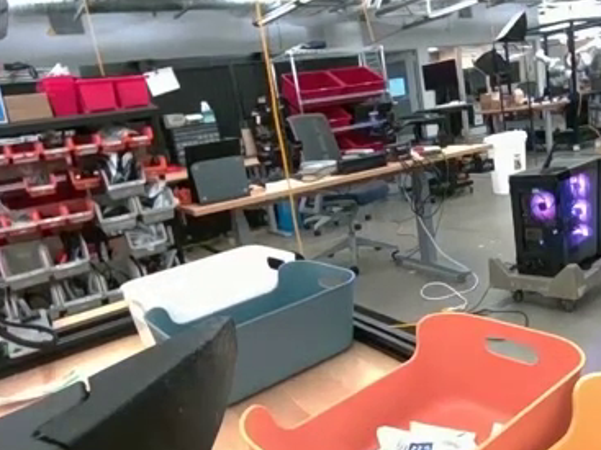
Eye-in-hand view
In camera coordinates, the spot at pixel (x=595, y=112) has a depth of 15 feet.
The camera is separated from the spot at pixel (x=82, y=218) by 7 feet.
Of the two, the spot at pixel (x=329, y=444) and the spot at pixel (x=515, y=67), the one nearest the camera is the spot at pixel (x=329, y=444).
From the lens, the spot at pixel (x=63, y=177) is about 7 feet away.
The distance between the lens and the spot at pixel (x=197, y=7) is 16 feet.
